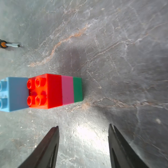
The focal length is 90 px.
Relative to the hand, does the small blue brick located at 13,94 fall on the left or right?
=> Left, I think.
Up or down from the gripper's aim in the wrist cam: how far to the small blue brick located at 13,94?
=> It's 34 mm up.
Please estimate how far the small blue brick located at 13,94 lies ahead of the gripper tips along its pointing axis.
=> Close to 16 mm.
